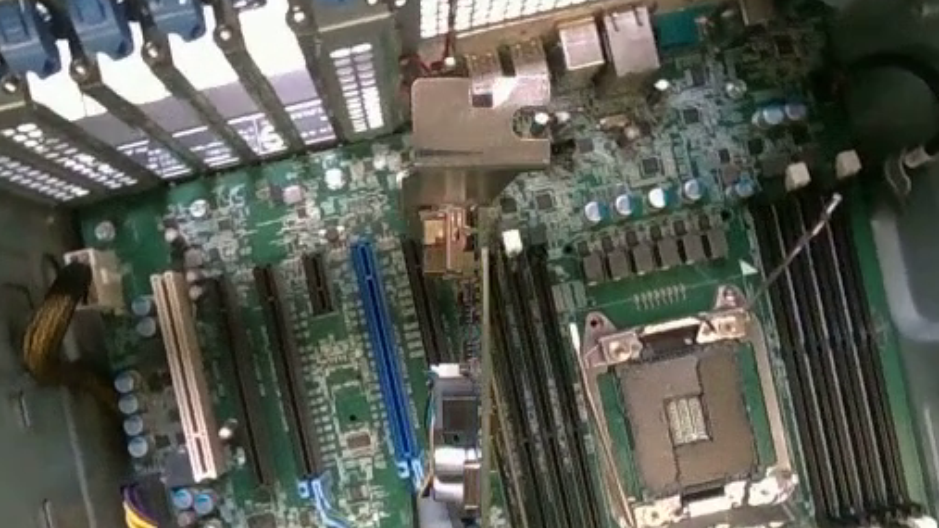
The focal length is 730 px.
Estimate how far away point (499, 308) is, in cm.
29.7
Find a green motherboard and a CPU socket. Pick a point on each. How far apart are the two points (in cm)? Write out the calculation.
Green motherboard: at (639, 226), depth ≈ 30.0 cm
CPU socket: at (667, 384), depth ≈ 29.8 cm
Offset in the image plane ≈ 6.6 cm
Depth offset = 30.0 − 29.8 = 0.2 cm
Distance = √(offset in the image plane² + depth offset²) = √(6.6² + 0.2²) = 6.6 cm
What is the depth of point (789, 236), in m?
0.293
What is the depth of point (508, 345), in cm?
29.8
